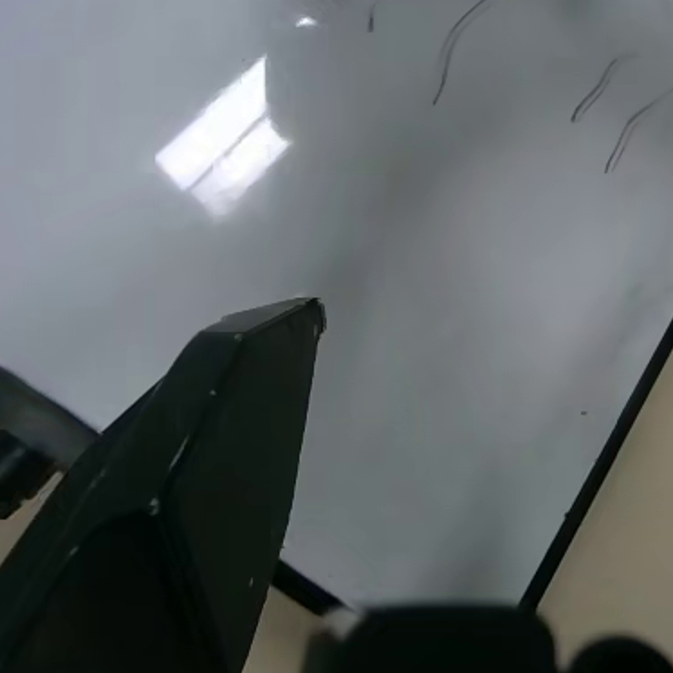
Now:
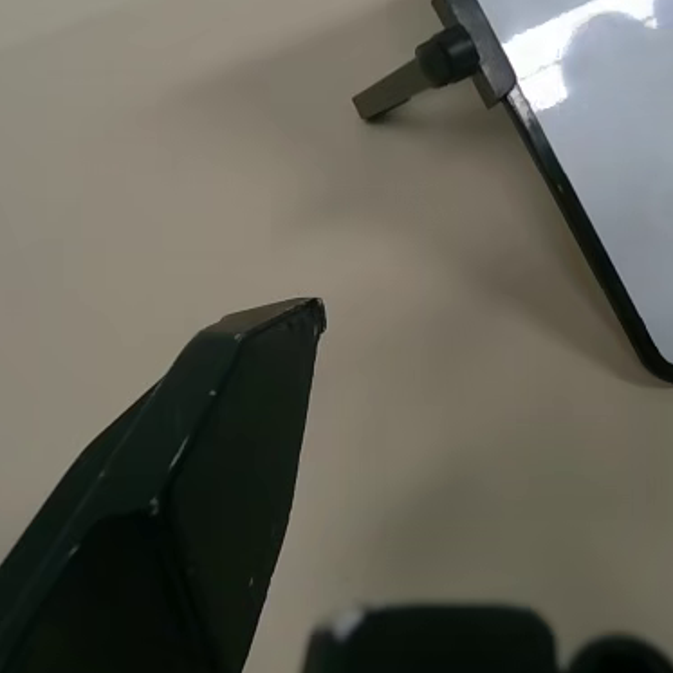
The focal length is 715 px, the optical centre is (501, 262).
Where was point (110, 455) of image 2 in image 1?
on the gripper
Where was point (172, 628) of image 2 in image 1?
on the gripper
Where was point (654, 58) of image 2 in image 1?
hidden
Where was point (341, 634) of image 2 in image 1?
on the gripper
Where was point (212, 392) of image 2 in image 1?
on the gripper
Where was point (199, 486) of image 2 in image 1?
on the gripper
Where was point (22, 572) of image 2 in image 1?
on the gripper
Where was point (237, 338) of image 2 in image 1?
on the gripper
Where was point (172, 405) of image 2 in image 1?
on the gripper
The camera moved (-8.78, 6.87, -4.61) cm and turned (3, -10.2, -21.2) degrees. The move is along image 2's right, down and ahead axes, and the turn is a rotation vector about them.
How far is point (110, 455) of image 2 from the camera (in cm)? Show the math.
Same point in image 1: it moves with the camera, so can't triangulate
Estimated depth ≈ 6.2 cm
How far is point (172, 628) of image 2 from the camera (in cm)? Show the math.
Same point in image 1: it moves with the camera, so can't triangulate
Estimated depth ≈ 6.4 cm
